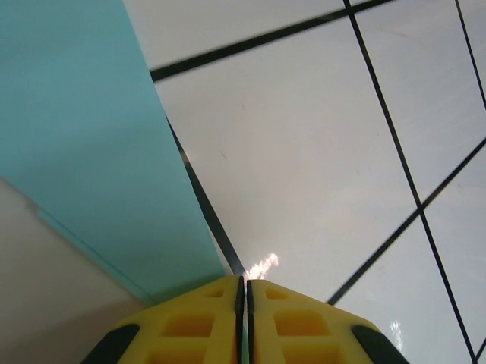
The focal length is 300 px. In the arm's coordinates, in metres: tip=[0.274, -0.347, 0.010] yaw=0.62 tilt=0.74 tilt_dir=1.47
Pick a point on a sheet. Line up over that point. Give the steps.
Sheet: pixel (83, 152)
Spot straight below the gripper: (239, 289)
Offset right in the image ≈ -0.047 m
Offset up in the image ≈ 0.041 m
Image right, in the arm's axes = (cos(yaw), sin(yaw)) = (cos(0.62), sin(0.62)) = (0.814, 0.581)
Image up, in the arm's axes = (-sin(yaw), cos(yaw)) = (-0.581, 0.814)
Move = offset right × image right + offset up × image up = -0.047 × (0.814, 0.581) + 0.041 × (-0.581, 0.814) = (-0.062, 0.006) m
New position = tip + move = (0.274, -0.347) + (-0.062, 0.006) = (0.212, -0.341) m
Length of the move = √((-0.062)² + 0.006²) = 0.062 m
Already lined up (within 0.02 m)? 0.062 ≥ 0.02, so no
